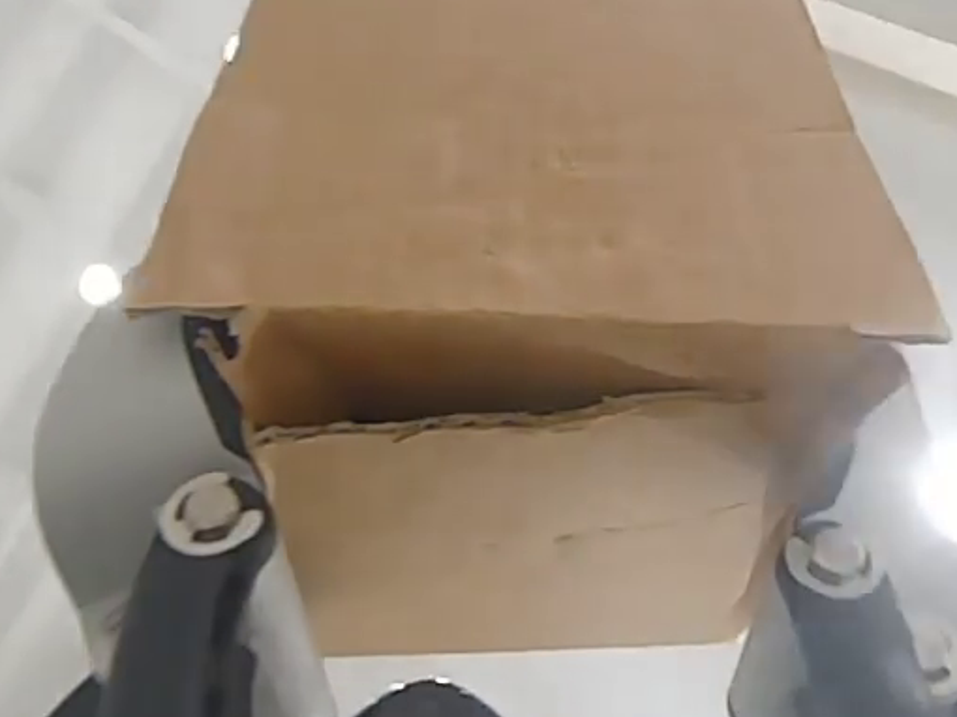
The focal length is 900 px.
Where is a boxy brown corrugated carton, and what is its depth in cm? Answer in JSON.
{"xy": [562, 258], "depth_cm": 9.8}
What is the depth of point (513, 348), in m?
0.097
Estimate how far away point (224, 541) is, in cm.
8.3
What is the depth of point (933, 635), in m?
0.085
